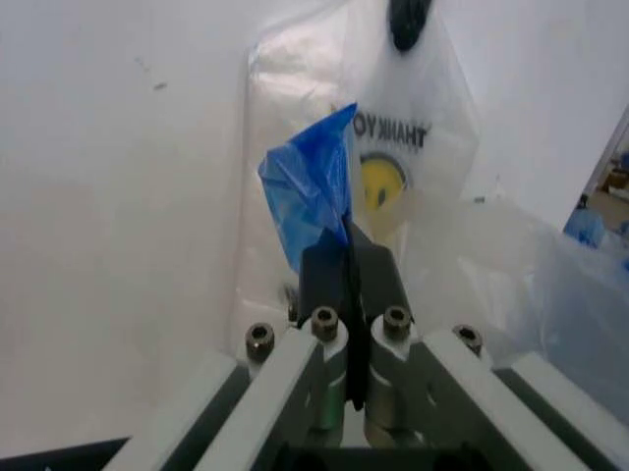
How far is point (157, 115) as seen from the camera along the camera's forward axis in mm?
325

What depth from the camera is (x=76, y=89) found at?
0.964ft

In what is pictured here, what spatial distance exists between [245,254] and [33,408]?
0.319 metres

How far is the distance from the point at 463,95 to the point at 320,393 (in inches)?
16.70

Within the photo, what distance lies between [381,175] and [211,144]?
0.656 feet

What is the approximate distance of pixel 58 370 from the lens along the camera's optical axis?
15.63 inches

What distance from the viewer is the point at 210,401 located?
67 millimetres

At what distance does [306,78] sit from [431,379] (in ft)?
0.979

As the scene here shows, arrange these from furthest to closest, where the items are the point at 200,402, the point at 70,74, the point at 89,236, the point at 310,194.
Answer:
the point at 89,236 > the point at 70,74 > the point at 310,194 > the point at 200,402

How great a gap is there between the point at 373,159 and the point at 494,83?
223mm

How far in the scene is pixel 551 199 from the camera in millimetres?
601

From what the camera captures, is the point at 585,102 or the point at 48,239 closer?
the point at 48,239

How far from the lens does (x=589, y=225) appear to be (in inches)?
39.30

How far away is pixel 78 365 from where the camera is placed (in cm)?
40.2

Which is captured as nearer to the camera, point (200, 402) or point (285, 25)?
point (200, 402)

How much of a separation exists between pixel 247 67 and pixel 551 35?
43.0cm

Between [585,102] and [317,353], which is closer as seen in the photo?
[317,353]

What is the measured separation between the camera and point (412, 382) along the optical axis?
80 mm

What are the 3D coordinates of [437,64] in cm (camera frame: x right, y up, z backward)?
(14.9, 15.6, -38.1)

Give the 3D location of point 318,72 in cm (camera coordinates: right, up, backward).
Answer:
(0.6, 12.8, -33.0)

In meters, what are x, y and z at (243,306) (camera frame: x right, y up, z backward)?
(-0.084, -0.062, -0.384)

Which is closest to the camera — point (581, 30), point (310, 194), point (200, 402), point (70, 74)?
point (200, 402)

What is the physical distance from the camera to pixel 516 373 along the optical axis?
0.223 feet
